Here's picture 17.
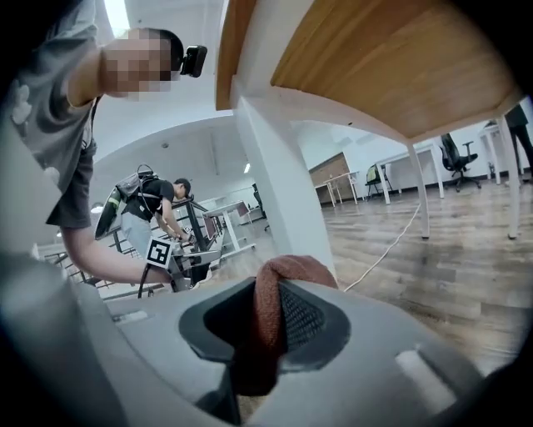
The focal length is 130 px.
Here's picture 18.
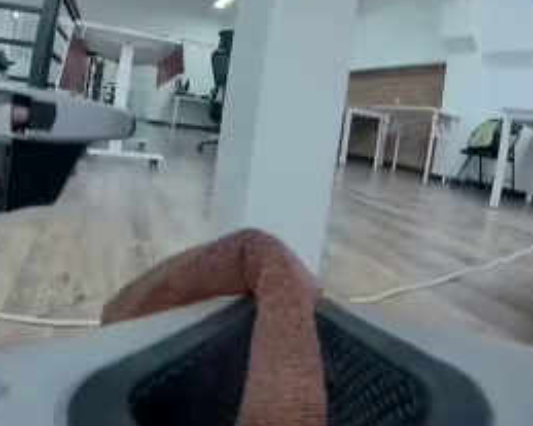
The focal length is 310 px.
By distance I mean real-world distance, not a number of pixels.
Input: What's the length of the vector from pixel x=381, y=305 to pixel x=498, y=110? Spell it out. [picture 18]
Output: Two hundred ninety-seven centimetres.
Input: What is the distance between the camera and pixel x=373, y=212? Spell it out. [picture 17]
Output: One hundred fifty-six centimetres.
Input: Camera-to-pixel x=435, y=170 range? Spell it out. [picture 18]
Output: Three hundred six centimetres.
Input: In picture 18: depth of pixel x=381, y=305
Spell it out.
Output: Sixty-five centimetres.
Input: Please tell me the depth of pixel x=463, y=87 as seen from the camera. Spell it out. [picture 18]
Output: Two hundred sixty-nine centimetres.
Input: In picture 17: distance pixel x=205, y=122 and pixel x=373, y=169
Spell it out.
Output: Three hundred twenty-one centimetres.
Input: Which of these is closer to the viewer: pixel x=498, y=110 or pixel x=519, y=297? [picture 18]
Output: Pixel x=519, y=297.
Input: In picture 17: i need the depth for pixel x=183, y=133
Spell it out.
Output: One hundred fifty-four centimetres.
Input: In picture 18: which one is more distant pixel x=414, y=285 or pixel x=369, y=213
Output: Pixel x=369, y=213.
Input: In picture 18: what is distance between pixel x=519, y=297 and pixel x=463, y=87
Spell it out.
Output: Two hundred eighty-six centimetres.
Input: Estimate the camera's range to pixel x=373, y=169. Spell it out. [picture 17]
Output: Two hundred eight centimetres.
